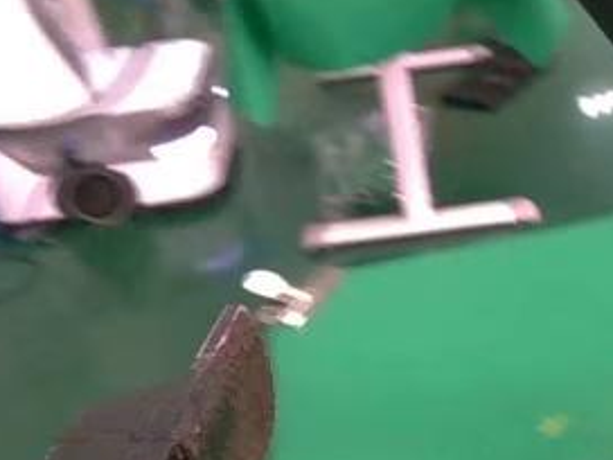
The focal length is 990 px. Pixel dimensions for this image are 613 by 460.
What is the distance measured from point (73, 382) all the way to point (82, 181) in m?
0.545

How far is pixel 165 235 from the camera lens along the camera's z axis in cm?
246.2

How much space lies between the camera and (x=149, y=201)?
2.497 m

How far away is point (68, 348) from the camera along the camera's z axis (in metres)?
2.151

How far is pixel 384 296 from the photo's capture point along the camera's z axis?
78.8 cm

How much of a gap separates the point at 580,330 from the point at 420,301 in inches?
5.23

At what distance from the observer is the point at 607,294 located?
73.5 cm

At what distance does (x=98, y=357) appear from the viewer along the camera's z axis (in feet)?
6.917

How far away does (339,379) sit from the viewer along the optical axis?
27.98 inches

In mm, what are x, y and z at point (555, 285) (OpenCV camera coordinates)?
(196, 43, 756)

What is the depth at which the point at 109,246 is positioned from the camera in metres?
2.449

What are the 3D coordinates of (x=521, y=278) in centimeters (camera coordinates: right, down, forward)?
(17.3, 3.9, 77.3)

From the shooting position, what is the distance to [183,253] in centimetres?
237.6

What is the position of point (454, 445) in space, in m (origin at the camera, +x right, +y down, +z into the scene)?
(0.096, 0.141, 0.632)
